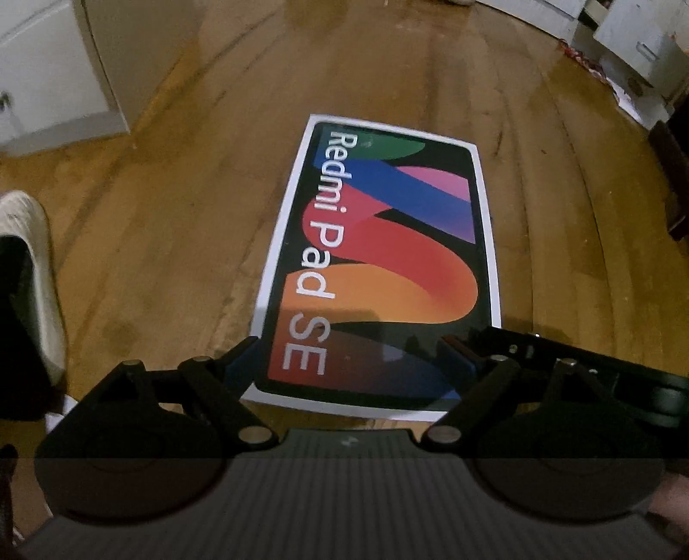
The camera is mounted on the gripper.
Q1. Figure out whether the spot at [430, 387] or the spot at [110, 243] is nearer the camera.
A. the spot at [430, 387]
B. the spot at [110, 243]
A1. A

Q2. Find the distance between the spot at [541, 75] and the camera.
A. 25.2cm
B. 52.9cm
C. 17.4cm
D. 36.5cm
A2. B

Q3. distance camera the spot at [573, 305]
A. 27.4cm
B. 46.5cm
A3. A

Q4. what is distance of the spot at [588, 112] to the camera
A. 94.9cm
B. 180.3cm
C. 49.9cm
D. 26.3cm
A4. C

